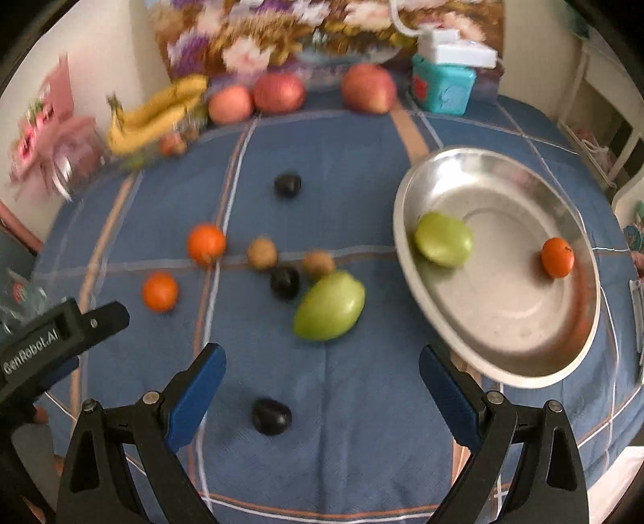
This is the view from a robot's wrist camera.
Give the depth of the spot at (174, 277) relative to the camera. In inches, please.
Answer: ~8.3 inches
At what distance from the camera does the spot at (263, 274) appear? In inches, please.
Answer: ~7.9 inches
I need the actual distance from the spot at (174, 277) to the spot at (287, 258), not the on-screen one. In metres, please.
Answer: ~0.117 metres
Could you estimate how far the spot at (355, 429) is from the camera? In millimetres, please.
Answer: ~144 millimetres
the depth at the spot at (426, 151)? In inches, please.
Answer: ~8.9 inches
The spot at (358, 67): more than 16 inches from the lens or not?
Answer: no
